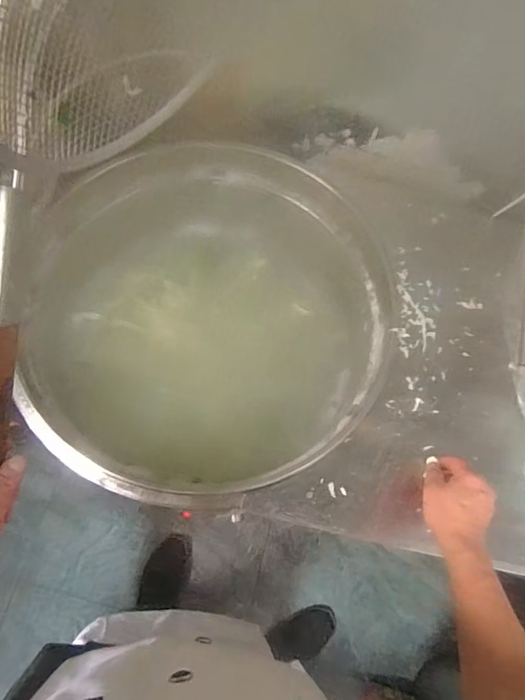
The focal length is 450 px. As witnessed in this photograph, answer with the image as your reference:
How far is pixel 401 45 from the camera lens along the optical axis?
2.230ft

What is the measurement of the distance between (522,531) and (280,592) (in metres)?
0.766

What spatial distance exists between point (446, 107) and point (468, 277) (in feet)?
0.870

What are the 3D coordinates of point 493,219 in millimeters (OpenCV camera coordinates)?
(368, -208, 743)

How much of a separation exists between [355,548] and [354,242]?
0.895 metres

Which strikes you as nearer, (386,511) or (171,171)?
(386,511)

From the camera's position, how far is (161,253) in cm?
81.1

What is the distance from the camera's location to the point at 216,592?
3.726 ft

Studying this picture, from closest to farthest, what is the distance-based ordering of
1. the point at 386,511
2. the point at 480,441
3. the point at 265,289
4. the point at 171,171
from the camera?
1. the point at 386,511
2. the point at 480,441
3. the point at 171,171
4. the point at 265,289

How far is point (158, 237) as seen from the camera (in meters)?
0.795

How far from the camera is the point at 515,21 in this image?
0.627 m

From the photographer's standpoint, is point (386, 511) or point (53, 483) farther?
point (53, 483)

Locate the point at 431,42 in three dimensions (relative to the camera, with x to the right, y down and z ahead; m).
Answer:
(0.239, -0.435, 0.668)

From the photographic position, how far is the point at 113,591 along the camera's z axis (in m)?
1.118

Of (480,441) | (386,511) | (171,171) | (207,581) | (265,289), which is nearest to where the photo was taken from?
(386,511)

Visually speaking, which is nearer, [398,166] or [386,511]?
[386,511]

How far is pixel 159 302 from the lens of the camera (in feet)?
2.691

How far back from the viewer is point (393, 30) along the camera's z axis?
0.670 m

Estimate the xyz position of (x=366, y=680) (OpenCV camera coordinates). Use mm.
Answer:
(251, 801, 1071)

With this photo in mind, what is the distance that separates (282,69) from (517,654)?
77.2 cm

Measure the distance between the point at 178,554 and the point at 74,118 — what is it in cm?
108.8

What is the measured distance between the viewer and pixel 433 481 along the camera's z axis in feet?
1.687

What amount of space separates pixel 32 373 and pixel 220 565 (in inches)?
31.54
